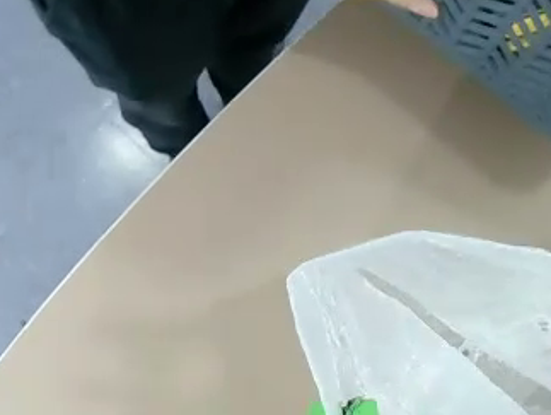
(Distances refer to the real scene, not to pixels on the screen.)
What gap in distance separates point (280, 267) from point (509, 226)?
0.139 m

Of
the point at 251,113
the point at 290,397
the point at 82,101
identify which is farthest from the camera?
the point at 82,101

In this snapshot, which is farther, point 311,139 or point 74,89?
point 74,89

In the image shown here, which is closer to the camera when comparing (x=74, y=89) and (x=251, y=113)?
(x=251, y=113)

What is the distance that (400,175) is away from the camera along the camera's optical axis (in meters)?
0.358

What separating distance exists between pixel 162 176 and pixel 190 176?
16 mm

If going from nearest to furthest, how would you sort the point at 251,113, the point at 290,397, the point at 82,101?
the point at 290,397 < the point at 251,113 < the point at 82,101

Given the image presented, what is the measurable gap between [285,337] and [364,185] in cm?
9.9

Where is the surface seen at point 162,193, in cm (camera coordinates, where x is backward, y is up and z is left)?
(-35.7, 0.9, 6.6)

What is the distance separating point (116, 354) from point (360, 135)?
19.1 cm

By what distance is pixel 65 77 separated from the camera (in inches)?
55.12

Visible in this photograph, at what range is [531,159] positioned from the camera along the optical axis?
0.360 metres

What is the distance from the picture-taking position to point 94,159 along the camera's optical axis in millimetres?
1354

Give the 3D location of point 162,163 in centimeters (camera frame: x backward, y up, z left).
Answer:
(-135.2, 10.1, 25.0)

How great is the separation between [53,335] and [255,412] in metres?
0.127

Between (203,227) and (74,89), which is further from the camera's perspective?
(74,89)

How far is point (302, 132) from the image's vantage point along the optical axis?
364 millimetres

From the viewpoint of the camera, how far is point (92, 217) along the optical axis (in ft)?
4.338

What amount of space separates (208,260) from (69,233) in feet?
3.461

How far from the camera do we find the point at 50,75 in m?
1.404

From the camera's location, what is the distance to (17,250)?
4.313 ft

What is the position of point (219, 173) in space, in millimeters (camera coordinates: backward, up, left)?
(-359, 20, 33)

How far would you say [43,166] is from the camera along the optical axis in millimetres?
1355
